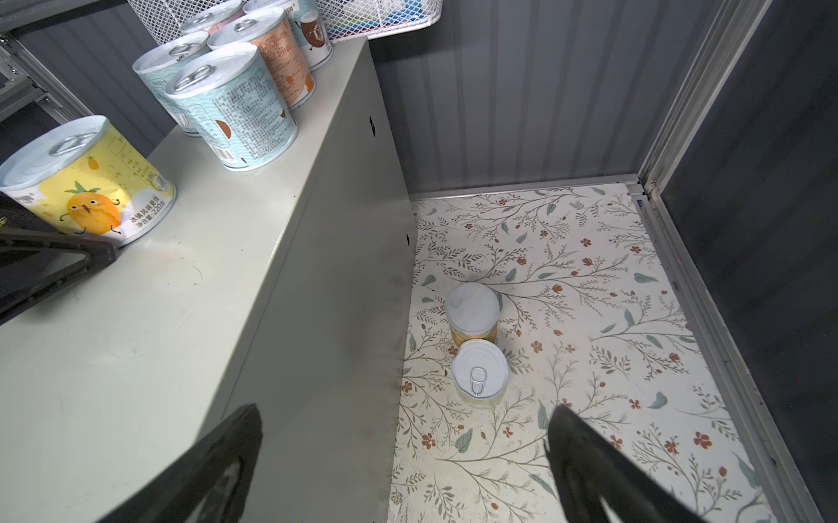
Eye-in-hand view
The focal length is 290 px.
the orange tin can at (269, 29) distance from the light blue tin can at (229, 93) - 8.6 cm
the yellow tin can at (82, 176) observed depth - 18.6 cm
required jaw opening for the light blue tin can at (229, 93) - 6.6 cm
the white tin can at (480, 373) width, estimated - 7.3 cm
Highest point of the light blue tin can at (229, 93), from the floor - 41.2 cm
